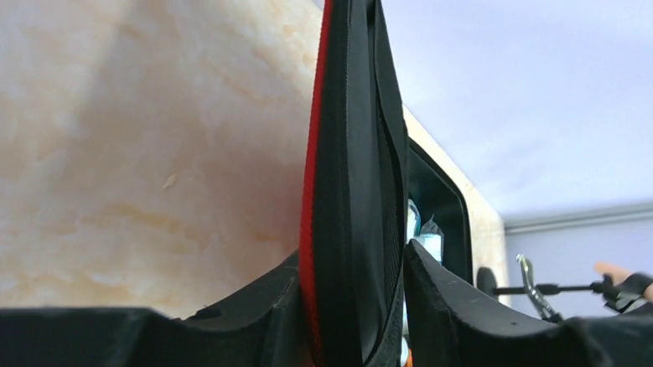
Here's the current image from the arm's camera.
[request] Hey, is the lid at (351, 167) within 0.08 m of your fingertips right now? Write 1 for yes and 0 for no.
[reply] 1
